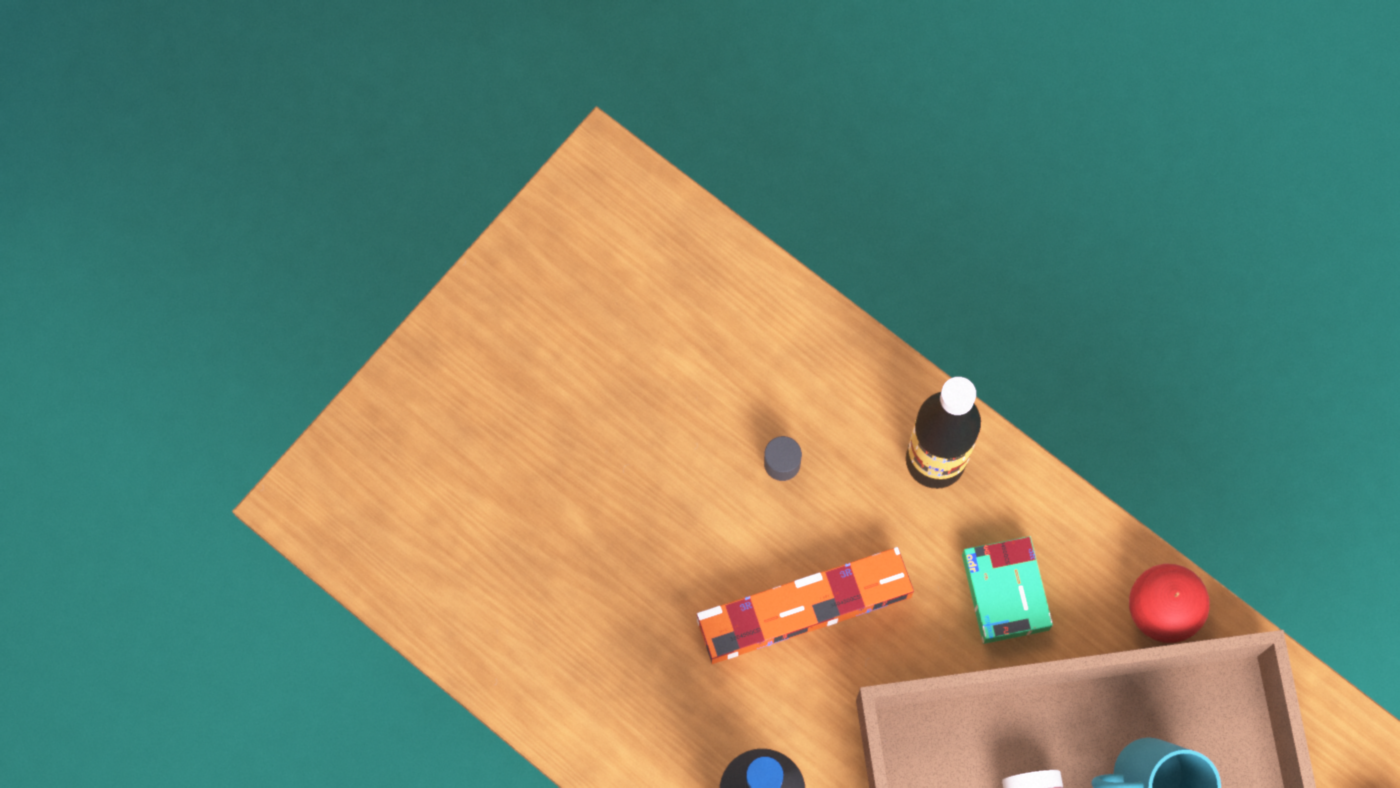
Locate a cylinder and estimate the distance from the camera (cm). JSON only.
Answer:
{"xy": [782, 458], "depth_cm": 229.7}

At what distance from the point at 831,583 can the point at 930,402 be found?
209mm

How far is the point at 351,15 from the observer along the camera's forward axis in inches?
128.77

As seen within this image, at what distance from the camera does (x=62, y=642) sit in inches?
119.10

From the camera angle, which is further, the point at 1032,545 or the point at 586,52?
the point at 586,52

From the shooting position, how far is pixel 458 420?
92.45 inches

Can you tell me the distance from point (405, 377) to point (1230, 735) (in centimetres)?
87.8

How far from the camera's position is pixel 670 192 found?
2415mm

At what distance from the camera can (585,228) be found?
2405 millimetres

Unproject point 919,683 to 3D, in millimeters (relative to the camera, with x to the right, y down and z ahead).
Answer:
(204, 269, 2195)

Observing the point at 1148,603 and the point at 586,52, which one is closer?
the point at 1148,603

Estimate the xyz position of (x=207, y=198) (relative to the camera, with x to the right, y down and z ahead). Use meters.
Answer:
(-0.667, -0.265, 3.196)

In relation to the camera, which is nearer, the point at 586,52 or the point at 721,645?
the point at 721,645

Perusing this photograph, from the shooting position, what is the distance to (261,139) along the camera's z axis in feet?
10.56

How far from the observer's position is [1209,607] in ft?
7.37

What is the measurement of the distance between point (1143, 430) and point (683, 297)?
3.087 ft

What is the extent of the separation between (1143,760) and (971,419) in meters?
0.35

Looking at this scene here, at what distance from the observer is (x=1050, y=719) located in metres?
2.26
